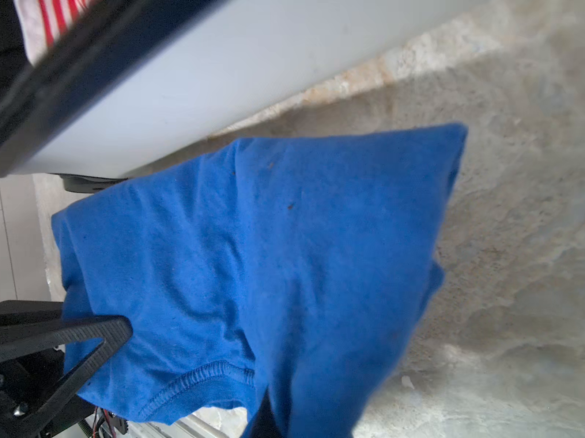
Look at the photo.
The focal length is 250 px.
| point <84, 393> distance from lens | 0.175 m. |
| measured depth of point <504, 262> | 0.108 m. |
| point <218, 97>–point <504, 262> distance | 0.145 m. |
| point <218, 97> distance from lens | 0.114 m. |
| point <176, 398> distance from lens | 0.077 m. |
